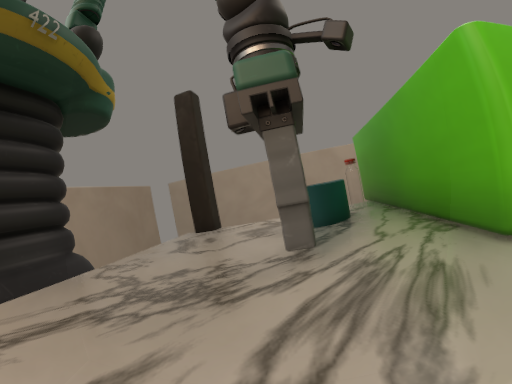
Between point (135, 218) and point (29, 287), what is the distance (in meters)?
2.232

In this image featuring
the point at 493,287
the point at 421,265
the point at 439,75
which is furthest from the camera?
the point at 439,75

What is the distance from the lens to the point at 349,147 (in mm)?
2673

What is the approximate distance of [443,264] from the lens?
0.106 m

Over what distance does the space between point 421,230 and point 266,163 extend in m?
2.710

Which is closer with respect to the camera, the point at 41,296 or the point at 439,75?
the point at 439,75

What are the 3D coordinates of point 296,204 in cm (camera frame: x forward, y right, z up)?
(18.5, 3.1, -0.9)

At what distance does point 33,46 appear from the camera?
0.593 ft

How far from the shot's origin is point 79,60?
265mm

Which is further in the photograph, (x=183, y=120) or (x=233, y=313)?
(x=183, y=120)

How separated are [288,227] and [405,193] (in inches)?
7.12

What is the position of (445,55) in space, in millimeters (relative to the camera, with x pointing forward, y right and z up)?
(122, 136, 98)

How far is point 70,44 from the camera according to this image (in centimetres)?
23.2

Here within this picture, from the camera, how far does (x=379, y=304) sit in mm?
92

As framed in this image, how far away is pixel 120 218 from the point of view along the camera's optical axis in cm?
199.1

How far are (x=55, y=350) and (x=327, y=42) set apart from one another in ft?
0.989

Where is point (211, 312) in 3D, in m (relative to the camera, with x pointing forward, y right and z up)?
(0.122, -0.024, -0.065)

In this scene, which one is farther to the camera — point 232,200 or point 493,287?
point 232,200

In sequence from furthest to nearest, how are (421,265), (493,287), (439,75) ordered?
(439,75) > (421,265) > (493,287)

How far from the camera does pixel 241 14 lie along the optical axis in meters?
0.204

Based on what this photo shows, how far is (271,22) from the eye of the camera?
196 mm

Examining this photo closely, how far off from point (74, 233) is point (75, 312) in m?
1.786

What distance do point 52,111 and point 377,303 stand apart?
0.470m
